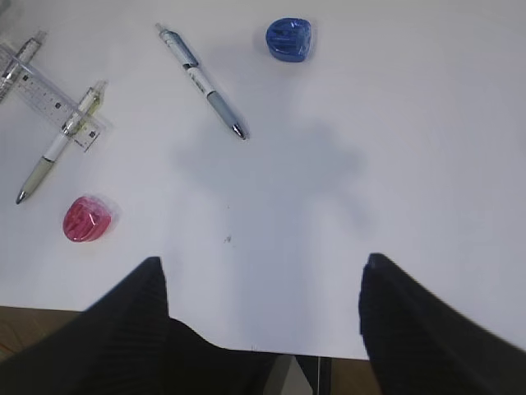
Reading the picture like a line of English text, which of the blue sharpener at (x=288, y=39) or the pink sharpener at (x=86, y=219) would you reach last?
The blue sharpener.
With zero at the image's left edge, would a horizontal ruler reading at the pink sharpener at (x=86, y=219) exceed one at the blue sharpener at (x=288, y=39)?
No.
